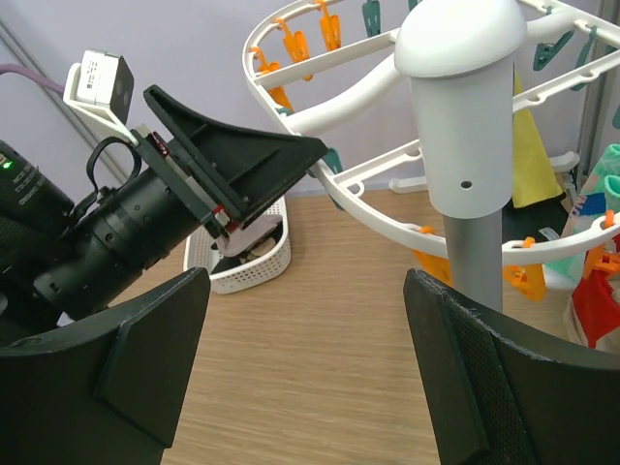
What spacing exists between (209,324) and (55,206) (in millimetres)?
596

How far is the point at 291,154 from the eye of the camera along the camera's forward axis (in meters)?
0.259

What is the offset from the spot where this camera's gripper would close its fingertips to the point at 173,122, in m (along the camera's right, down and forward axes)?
(-0.081, -0.085, 0.080)

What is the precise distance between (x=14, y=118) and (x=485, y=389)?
116.6 centimetres

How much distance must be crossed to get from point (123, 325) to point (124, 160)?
1182mm

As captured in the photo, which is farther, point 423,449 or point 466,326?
point 423,449

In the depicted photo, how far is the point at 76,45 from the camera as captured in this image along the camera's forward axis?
0.883m

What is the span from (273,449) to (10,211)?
0.502 metres

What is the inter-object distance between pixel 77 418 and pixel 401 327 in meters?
0.612

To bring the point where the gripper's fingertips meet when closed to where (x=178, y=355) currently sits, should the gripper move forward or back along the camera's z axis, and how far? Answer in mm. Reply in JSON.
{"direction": "back", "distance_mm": 31}

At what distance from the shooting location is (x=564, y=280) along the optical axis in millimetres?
578

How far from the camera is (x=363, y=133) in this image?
85.1 centimetres

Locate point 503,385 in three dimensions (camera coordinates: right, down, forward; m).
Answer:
(0.038, 0.031, 0.075)

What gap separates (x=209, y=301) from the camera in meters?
0.830

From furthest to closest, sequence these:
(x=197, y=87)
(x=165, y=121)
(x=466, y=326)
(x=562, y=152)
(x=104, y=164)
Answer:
1. (x=104, y=164)
2. (x=197, y=87)
3. (x=562, y=152)
4. (x=165, y=121)
5. (x=466, y=326)

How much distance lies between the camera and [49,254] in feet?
0.762

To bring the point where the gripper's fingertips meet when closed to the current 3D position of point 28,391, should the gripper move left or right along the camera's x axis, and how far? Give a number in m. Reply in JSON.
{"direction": "left", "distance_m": 0.040}

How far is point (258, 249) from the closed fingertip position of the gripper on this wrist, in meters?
0.667

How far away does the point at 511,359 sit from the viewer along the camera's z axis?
0.238ft

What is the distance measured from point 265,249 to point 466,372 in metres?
0.726

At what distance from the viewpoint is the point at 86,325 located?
0.086 m

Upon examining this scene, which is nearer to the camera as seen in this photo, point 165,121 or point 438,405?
point 438,405

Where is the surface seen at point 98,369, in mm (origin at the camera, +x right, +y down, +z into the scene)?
(-42, 27, 74)

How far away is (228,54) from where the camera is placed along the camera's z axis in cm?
80.2

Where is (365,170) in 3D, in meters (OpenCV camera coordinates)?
(0.040, -0.046, 0.284)

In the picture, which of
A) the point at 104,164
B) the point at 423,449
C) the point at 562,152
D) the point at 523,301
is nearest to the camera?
the point at 423,449

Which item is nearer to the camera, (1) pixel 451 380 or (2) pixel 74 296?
(1) pixel 451 380
